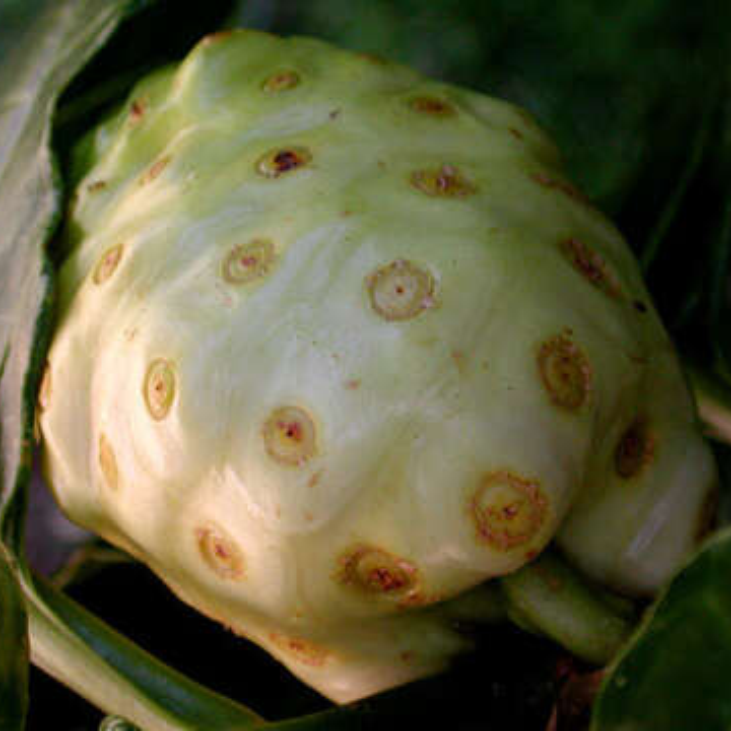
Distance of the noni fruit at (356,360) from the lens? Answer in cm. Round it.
I'd estimate 18 cm.
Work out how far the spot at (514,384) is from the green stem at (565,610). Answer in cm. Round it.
That's roughly 3 cm.
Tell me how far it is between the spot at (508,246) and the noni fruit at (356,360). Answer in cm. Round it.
Just about 2 cm.
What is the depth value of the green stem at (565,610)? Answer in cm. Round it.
Maybe 19 cm.
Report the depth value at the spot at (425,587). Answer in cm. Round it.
It's 18 cm away.
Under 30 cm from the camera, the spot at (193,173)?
Yes
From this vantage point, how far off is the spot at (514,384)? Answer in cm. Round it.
Its depth is about 18 cm.
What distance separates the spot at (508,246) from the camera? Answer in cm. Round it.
19 cm, roughly.
